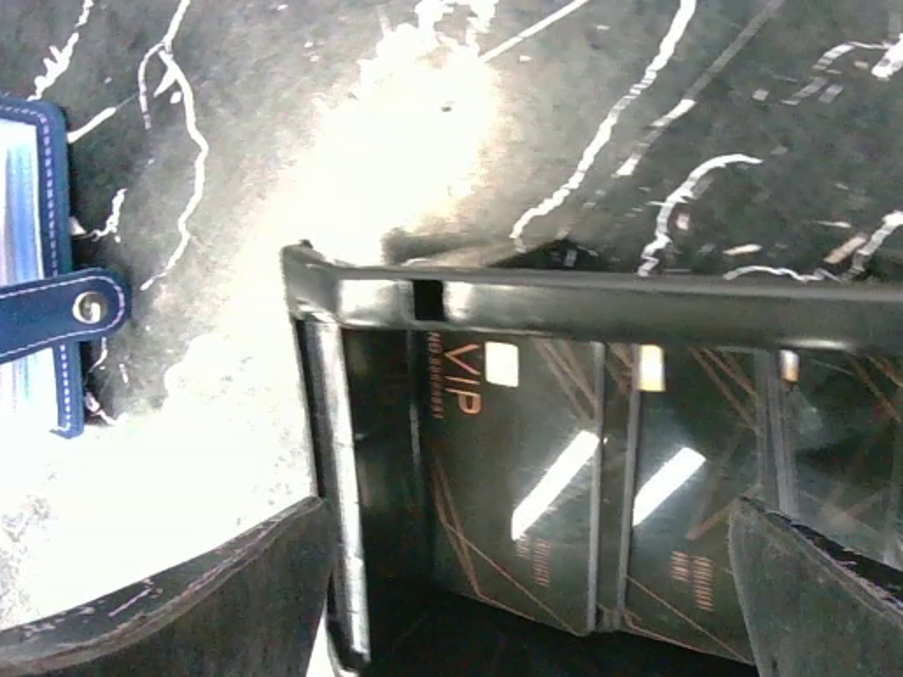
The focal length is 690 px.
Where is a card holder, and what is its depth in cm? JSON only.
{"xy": [37, 307], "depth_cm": 18.9}
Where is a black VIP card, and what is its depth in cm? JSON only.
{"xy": [511, 403], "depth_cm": 18.0}
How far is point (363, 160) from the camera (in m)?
0.184
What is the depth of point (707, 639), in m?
0.177
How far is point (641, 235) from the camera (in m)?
0.175
